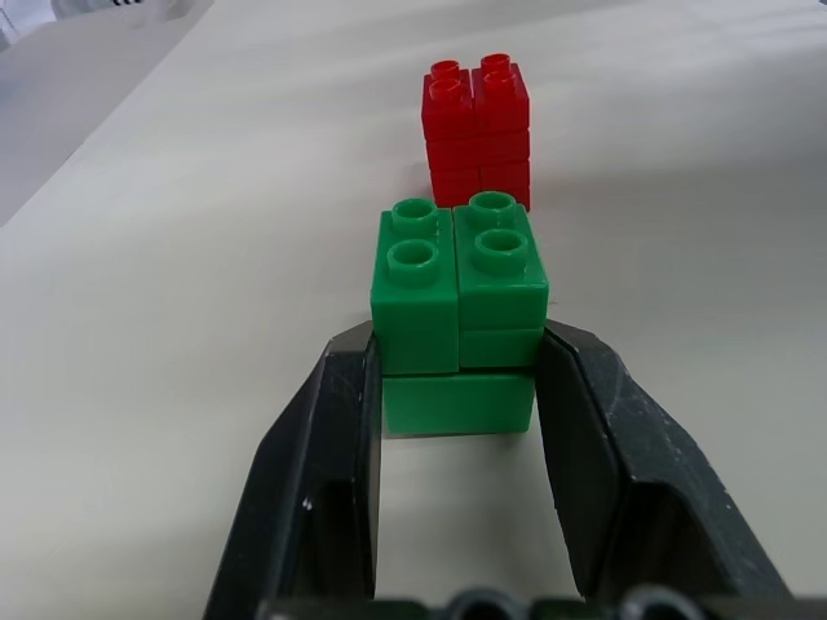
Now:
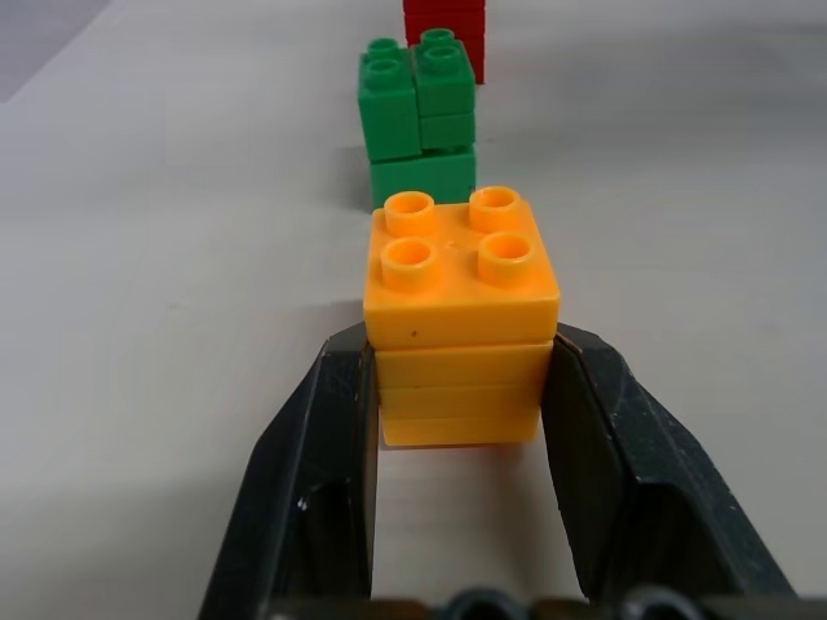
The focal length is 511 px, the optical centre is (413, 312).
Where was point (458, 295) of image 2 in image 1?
moved
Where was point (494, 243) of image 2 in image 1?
moved
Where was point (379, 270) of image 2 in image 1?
moved
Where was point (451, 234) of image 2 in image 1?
moved
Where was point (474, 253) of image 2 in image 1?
moved
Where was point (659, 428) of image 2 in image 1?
on the gripper
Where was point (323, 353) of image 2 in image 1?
on the gripper
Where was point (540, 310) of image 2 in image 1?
moved
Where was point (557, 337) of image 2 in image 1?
on the gripper
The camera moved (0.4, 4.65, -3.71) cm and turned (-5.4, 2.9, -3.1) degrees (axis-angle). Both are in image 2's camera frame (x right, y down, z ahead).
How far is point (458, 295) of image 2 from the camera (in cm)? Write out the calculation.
Match in image 1: it moved, so can't triangulate
Depth by eye ~ 8.1 cm
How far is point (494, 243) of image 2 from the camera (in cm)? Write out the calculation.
Match in image 1: it moved, so can't triangulate
Depth by eye ~ 8.5 cm
